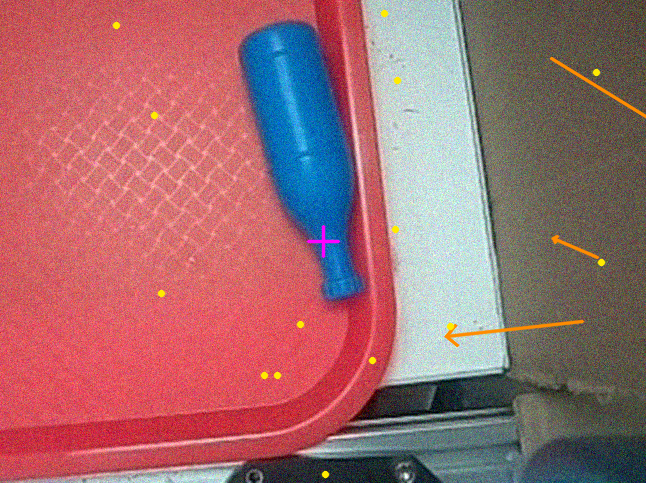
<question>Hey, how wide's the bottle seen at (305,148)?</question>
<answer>about 1.3 inches</answer>
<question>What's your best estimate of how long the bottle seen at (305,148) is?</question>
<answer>about 4.4 inches</answer>
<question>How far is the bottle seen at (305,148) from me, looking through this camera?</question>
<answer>about 10.3 inches</answer>
